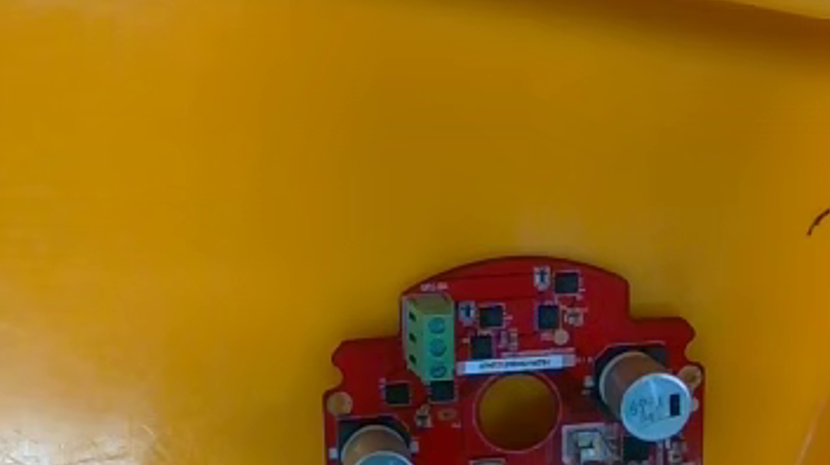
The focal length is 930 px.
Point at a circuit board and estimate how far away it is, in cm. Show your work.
Position in the image: (513, 430)
Edges: (325, 441), (701, 433)
Apparent span = sqrt((701 - 325)^2 + (441 - 433)^2) = 376 px
Physical span: about 9.1 cm
Distance from the camera = focal length * physical span / apparent span = 930 * 9.1 / 376 = 22.5 cm
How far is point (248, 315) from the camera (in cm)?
21.4
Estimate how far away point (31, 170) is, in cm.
20.1
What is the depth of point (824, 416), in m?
0.231
